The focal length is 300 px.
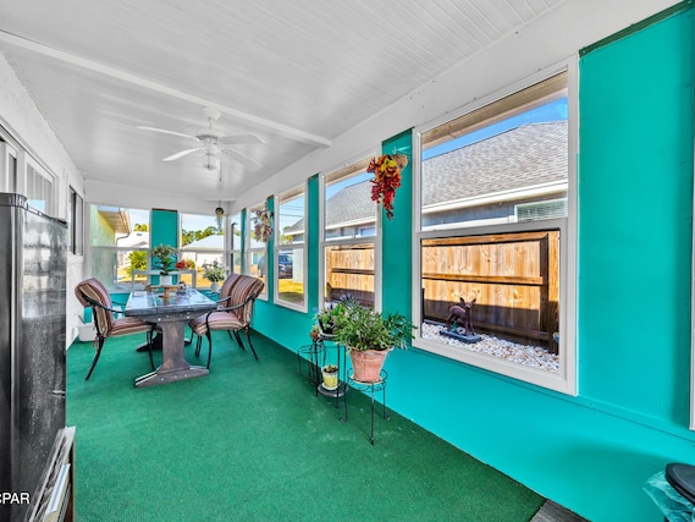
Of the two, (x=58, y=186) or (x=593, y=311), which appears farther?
(x=58, y=186)

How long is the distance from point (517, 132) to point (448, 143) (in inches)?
17.4

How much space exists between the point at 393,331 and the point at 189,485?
1475 mm

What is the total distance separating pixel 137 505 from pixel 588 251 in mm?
2493

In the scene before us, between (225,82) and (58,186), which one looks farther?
(58,186)

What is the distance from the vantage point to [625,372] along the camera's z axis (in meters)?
1.36

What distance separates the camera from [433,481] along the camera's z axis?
1692mm

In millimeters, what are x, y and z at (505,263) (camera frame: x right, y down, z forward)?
(939, 15, 1860)

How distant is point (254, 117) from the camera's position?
8.62 ft

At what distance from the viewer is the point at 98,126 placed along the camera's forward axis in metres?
2.83

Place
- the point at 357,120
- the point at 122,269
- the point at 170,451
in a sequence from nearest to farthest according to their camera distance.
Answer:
the point at 170,451 < the point at 357,120 < the point at 122,269

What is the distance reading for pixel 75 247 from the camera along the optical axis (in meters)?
4.17

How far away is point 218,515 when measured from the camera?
1415 mm

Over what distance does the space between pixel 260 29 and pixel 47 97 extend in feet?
6.70

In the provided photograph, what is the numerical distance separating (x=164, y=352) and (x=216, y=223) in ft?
12.4

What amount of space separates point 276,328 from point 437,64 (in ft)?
11.9

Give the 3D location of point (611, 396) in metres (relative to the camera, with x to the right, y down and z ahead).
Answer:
(1.17, 0.60, 1.40)

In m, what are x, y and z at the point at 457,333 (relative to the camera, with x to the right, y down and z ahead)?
(0.74, 0.49, 2.08)

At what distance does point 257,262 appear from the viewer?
517 centimetres

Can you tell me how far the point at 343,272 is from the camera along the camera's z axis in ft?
10.3

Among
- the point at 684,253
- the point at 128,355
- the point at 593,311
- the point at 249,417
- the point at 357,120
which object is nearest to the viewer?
the point at 684,253

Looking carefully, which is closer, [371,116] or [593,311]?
[593,311]

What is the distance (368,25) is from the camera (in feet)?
5.39
